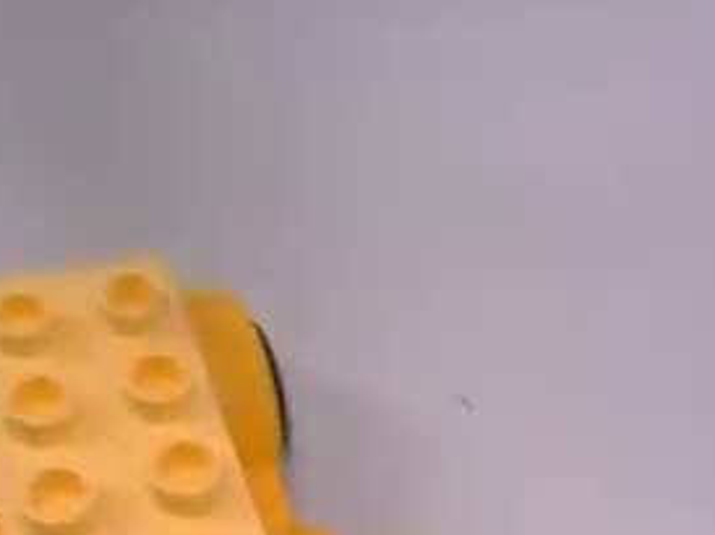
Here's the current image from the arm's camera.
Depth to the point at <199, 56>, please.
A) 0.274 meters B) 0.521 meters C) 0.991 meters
A) 0.274 meters
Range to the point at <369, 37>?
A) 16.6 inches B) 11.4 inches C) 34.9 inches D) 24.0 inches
B) 11.4 inches
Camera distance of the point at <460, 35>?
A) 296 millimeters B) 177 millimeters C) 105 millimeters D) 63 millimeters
A) 296 millimeters
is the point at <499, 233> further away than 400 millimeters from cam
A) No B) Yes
A) No
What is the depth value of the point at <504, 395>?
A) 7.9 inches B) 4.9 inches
A) 7.9 inches
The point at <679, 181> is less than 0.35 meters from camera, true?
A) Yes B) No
A) Yes
